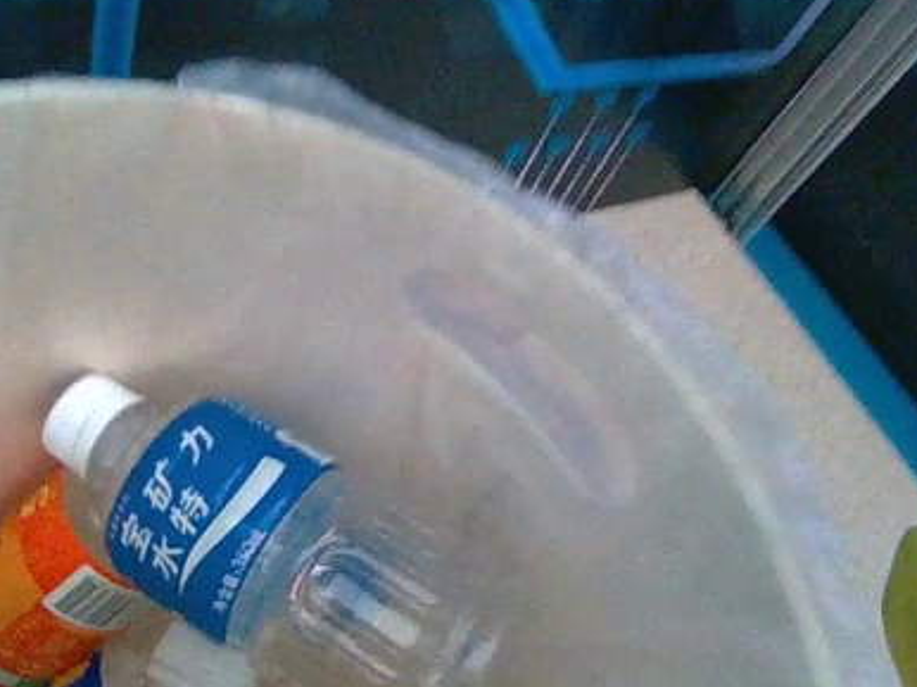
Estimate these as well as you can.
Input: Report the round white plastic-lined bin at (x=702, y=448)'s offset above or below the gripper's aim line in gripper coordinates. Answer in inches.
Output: down 3.0in
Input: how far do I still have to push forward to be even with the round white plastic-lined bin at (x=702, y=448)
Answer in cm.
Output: 10.8cm
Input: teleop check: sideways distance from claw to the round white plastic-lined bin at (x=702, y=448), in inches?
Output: right 2.6in
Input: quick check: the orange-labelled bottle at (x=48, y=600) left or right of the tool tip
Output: left
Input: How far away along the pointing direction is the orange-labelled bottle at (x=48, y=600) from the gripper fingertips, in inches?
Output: 5.9in
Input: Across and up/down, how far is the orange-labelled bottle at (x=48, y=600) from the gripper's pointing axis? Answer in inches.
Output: left 5.0in, down 7.0in
